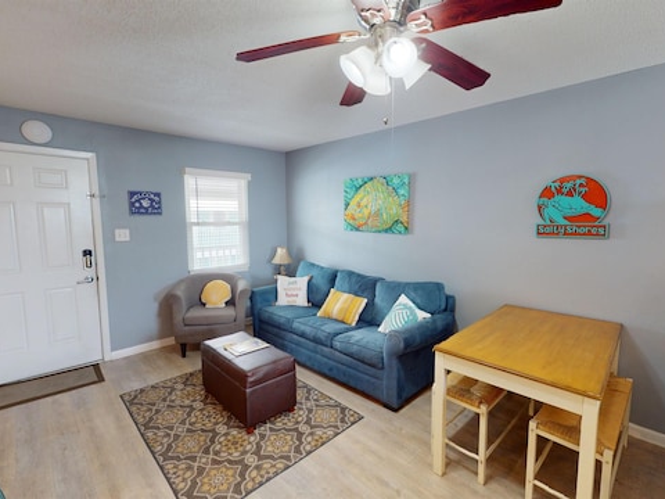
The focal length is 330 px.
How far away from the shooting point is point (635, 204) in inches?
79.1

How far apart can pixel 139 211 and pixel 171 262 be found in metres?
0.64

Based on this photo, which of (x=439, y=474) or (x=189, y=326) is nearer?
(x=439, y=474)

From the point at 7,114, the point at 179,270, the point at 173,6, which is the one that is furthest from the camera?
the point at 179,270

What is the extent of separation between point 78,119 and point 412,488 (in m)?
4.00

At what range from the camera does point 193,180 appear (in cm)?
398

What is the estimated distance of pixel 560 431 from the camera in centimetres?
153

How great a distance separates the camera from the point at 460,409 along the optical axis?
2375mm

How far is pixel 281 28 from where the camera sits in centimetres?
162

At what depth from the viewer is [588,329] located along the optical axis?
6.68 feet

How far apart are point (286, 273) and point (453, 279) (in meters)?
2.55

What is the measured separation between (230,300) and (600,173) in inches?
142

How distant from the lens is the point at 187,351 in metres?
3.70

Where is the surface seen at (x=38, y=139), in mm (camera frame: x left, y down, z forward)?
(2523, -950, 3012)

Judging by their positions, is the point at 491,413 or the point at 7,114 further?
the point at 7,114

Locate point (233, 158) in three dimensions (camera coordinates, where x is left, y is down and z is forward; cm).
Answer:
(123, -114, 424)

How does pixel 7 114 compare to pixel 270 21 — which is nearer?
pixel 270 21

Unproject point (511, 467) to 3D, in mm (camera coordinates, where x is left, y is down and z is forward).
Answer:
(-1072, 1296, 1897)

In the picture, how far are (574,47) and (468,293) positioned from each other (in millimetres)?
1883

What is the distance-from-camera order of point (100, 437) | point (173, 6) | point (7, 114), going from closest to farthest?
point (173, 6) → point (100, 437) → point (7, 114)

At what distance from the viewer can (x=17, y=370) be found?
3092mm

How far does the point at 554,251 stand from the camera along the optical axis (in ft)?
7.74

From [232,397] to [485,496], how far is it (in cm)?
168
